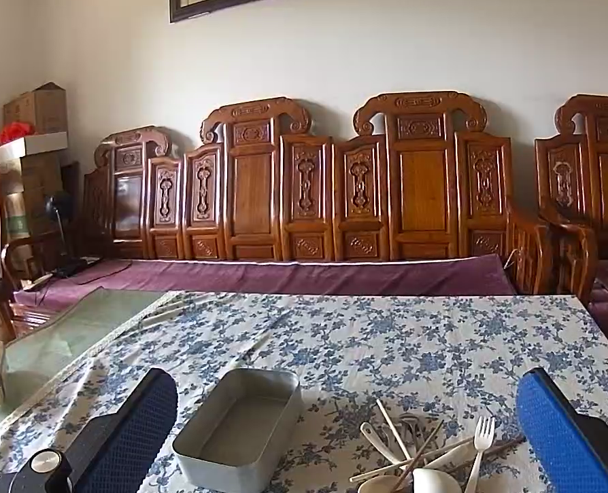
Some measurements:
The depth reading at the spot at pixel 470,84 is 146 centimeters.
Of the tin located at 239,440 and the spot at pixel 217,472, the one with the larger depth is the tin located at 239,440.
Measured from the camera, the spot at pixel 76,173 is 212 centimeters away.
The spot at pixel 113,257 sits 201 centimeters from the camera.
